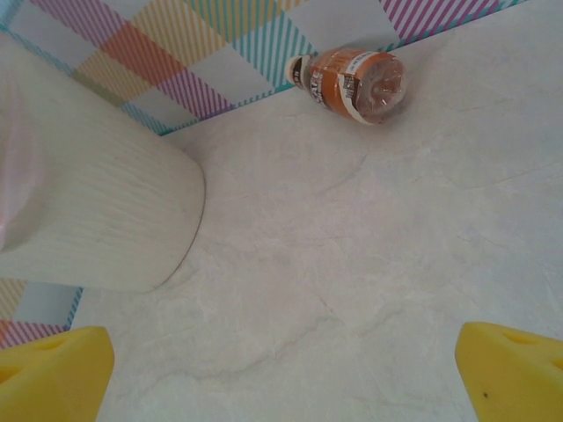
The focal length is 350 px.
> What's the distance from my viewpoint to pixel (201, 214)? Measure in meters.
approximately 0.456 meters
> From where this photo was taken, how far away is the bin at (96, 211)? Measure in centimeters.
approximately 34.8 centimeters
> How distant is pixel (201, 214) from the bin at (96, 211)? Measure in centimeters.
approximately 13.7 centimeters
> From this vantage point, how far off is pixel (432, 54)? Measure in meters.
approximately 0.315 meters
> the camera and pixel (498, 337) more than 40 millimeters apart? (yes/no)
yes
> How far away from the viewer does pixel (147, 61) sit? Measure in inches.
approximately 18.6 inches
